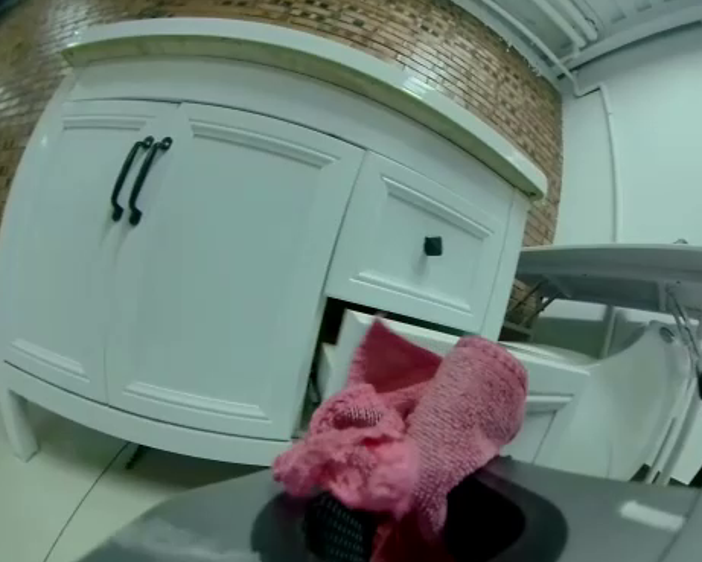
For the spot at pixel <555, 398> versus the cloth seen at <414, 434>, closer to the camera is the cloth seen at <414, 434>.
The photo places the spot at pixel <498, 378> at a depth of 6.3 cm.
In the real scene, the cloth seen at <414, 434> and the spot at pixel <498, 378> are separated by 3.5 cm, point to point.
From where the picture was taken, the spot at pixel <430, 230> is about 35.5 cm away.
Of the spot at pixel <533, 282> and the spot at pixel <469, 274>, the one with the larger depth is the spot at pixel <533, 282>.
